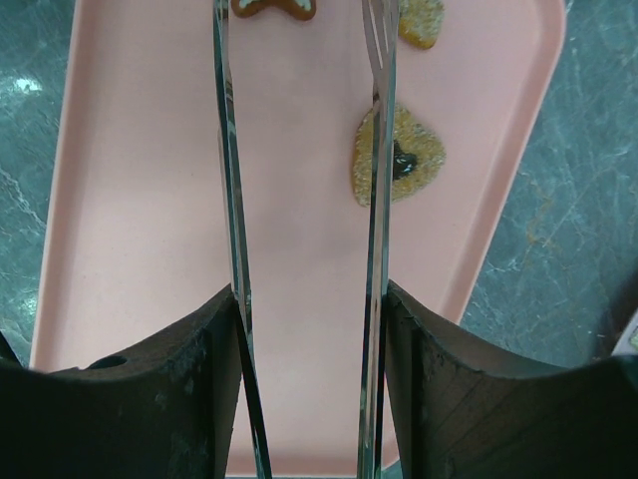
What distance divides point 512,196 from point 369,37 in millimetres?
128

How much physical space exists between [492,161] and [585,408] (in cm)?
20.7

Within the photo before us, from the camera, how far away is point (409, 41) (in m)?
0.190

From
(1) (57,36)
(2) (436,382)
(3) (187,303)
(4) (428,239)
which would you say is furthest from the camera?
(4) (428,239)

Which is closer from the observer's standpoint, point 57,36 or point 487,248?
point 57,36

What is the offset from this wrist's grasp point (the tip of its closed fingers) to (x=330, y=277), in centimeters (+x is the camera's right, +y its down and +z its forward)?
(0.9, 0.3, 6.9)

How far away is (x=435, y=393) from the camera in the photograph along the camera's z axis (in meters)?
0.079

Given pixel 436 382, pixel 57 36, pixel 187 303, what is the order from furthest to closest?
pixel 187 303 → pixel 57 36 → pixel 436 382

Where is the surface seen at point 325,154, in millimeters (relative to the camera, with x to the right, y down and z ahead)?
(4, -44, 199)

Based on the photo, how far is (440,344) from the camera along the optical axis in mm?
84

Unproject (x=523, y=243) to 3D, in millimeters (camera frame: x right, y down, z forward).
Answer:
(133, 2, 250)

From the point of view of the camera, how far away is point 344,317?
0.228 metres

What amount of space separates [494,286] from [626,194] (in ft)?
0.366

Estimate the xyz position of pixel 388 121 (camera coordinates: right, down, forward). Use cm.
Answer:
(3.5, -5.9, 19.3)

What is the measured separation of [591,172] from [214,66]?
236 millimetres

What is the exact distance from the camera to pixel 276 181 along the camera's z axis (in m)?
0.196

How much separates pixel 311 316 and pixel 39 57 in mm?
175

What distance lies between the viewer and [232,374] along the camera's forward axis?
4.70 inches

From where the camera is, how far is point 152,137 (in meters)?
0.176

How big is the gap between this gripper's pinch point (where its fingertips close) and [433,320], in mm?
58

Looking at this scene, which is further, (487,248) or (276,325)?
(487,248)

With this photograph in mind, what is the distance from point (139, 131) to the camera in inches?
6.86

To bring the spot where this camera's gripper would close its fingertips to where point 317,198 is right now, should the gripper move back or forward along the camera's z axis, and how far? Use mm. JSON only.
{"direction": "forward", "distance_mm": 55}

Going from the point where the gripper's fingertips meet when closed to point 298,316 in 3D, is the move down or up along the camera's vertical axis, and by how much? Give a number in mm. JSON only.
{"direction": "down", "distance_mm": 25}

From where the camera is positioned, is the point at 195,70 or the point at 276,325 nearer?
the point at 195,70

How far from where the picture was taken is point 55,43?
15.9 centimetres
